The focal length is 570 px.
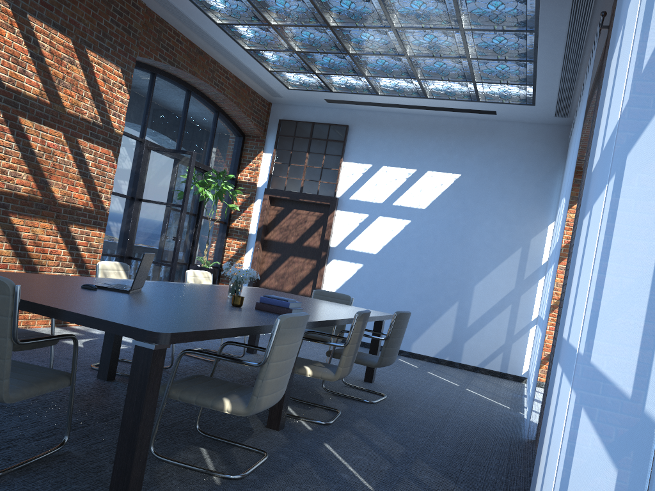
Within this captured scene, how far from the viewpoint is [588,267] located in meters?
2.21

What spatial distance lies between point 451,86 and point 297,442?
5.86 meters

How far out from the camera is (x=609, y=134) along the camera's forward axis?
230cm

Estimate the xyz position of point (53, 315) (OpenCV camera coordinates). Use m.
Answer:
(-1.24, 0.22, 2.57)

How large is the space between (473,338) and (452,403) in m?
3.01

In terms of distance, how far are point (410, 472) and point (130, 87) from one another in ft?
18.5

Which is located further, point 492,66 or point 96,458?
point 492,66

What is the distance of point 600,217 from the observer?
6.82ft

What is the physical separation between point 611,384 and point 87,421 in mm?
3199

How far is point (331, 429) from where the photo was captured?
4301 mm

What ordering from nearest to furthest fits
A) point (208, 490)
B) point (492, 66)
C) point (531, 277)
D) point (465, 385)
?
point (208, 490), point (492, 66), point (465, 385), point (531, 277)

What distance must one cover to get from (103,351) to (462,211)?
20.5 ft

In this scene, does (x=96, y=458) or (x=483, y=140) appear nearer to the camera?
(x=96, y=458)

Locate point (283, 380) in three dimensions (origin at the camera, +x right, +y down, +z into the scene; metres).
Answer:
(-0.26, 0.65, 3.26)

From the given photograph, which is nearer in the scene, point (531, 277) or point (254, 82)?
point (531, 277)

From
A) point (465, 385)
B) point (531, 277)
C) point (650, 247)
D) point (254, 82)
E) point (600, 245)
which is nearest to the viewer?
point (650, 247)

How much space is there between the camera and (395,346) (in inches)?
219

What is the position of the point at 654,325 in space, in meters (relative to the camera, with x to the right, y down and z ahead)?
(0.54, 0.09, 0.93)

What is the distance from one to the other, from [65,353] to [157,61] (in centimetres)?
410

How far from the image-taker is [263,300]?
13.7 ft

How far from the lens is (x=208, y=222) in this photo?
9.92 meters

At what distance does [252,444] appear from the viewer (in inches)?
144

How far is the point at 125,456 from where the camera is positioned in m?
2.50
